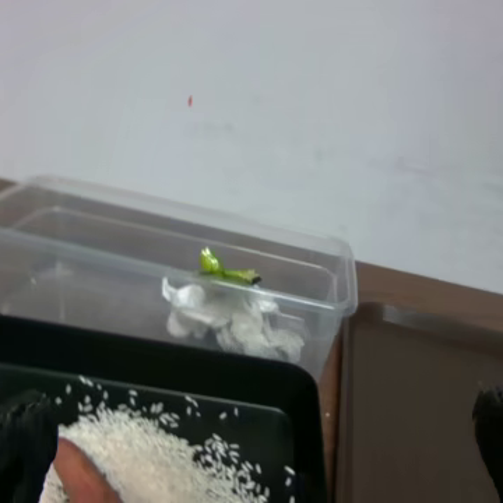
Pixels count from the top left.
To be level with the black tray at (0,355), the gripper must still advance 21 cm.
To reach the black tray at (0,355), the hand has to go left.
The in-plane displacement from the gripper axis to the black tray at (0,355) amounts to 20 cm left and 15 cm down.
